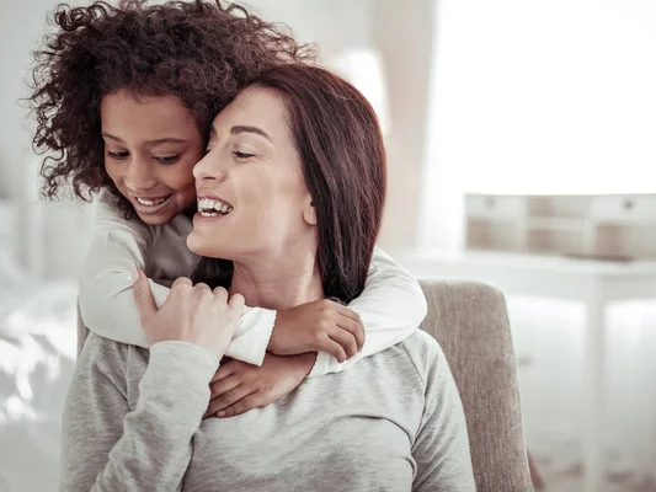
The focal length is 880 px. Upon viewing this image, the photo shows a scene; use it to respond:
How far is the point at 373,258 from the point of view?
113 cm

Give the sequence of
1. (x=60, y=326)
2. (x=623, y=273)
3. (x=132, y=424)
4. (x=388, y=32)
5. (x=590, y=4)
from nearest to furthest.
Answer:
(x=132, y=424) → (x=60, y=326) → (x=623, y=273) → (x=590, y=4) → (x=388, y=32)

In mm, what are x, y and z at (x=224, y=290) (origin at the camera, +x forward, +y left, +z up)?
(894, 106, -46)

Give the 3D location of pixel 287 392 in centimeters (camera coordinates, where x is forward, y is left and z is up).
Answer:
(92, 4, -15)

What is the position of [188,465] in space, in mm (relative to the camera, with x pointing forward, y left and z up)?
(849, 135, -213)

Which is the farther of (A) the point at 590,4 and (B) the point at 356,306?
(A) the point at 590,4

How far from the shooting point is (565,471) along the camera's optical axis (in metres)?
2.86

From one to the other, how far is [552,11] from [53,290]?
6.40 ft

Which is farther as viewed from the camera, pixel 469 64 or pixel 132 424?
pixel 469 64

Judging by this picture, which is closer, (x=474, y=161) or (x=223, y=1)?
(x=223, y=1)

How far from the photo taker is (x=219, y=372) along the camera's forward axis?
0.89 meters

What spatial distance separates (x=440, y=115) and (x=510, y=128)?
35 cm

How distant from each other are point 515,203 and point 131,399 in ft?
7.75

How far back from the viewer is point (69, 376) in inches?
70.9

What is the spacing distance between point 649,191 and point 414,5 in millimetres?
1427

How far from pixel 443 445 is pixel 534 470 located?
1655mm

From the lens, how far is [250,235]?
3.01 feet

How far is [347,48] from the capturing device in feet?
12.9

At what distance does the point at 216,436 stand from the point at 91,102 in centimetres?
38

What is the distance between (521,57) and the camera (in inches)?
127

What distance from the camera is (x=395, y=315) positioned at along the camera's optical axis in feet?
3.27

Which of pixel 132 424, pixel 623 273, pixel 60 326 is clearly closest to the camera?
pixel 132 424

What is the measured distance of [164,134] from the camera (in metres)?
0.92
